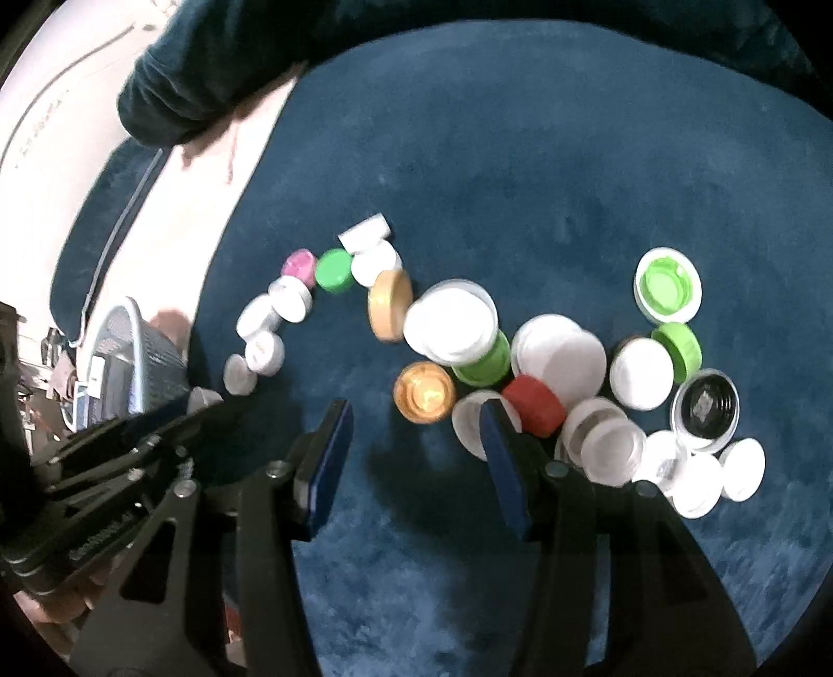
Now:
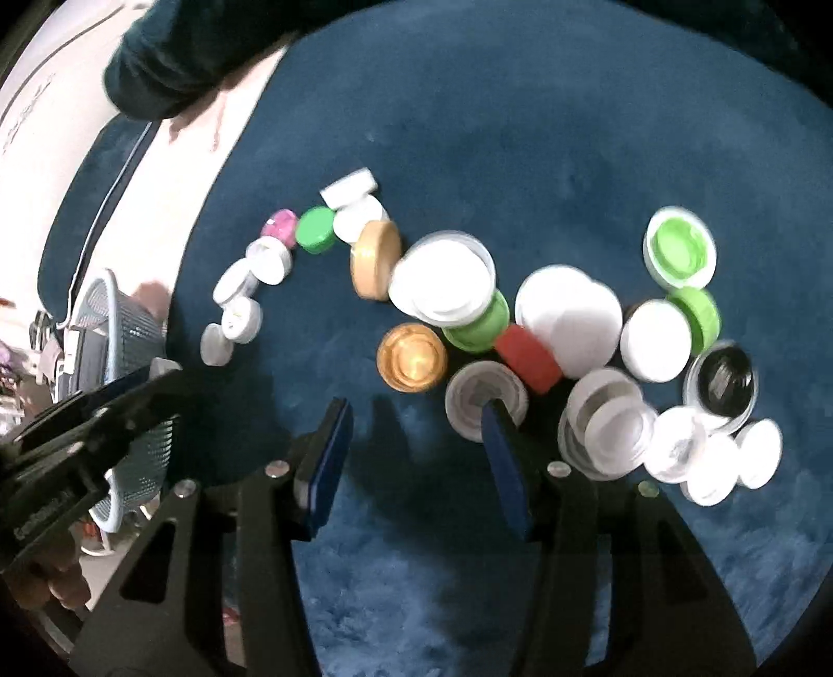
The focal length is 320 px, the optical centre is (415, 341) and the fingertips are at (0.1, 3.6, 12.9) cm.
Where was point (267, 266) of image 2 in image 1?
[288, 305]
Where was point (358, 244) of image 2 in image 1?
[374, 290]
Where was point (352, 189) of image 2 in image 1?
[367, 235]
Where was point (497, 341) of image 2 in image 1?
[500, 377]
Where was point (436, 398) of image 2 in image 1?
[446, 427]
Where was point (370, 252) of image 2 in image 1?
[385, 298]
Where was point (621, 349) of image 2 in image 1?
[610, 381]
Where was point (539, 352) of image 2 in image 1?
[536, 385]
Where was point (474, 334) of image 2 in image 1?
[479, 371]
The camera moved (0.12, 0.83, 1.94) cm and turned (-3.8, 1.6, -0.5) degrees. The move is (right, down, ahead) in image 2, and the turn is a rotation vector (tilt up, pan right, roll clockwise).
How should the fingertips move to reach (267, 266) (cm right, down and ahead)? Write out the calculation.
In image 1: (288, 305)
Lens distortion: too large to triangulate
Depth ~ 18.5 cm
Right of the camera ~ -9.5 cm
Down from the camera ~ -4.8 cm
From the fingertips = (right, down, depth) - fingertips = (-9.5, -4.8, 18.5) - (0.1, 3.6, 12.9) = (-9.6, -8.4, 5.6) cm
Between the fingers? no
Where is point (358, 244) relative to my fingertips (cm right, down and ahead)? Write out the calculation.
In image 1: (374, 290)
Lens distortion: too large to triangulate
Depth ~ 14.0 cm
Right of the camera ~ -2.6 cm
Down from the camera ~ -4.4 cm
From the fingertips = (right, down, depth) - fingertips = (-2.6, -4.4, 14.0) - (0.1, 3.6, 12.9) = (-2.7, -8.0, 1.1) cm
Between the fingers? no
